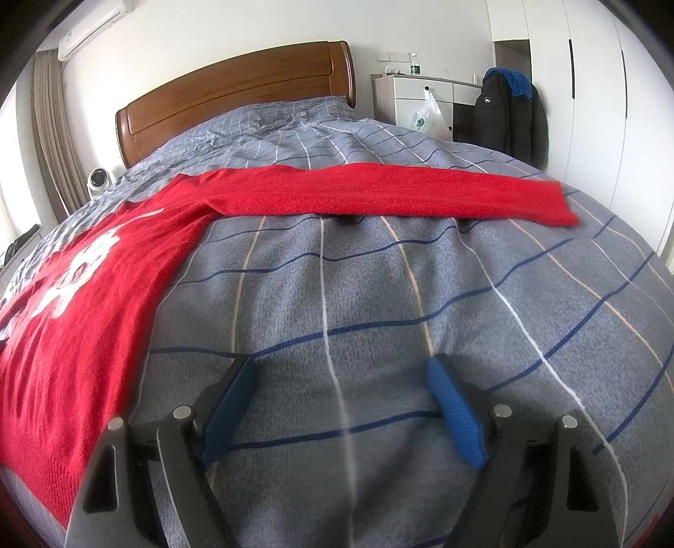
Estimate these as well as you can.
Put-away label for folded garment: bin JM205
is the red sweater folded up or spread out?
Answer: It's spread out flat with a sleeve stretched across the bed.
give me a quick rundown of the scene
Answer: It's a bedroom seen from a gripper camera, with a red knit top lying on a bed with a grey-blue checked cover. Behind the bed are a wooden headboard, a white desk or cabinet with a plastic bag, and tall white wardrobe doors. A dark jacket hangs near the wardrobe and an air conditioner is on the wall.
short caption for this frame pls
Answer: Gripper over a bed with a red sweater
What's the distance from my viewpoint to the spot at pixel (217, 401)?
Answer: around 7.1 centimetres
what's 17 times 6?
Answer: 102
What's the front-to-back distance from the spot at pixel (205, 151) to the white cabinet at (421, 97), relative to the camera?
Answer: around 38.4 centimetres
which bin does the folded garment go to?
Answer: Bin JM205
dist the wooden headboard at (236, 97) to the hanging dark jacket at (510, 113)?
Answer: around 176.7 centimetres
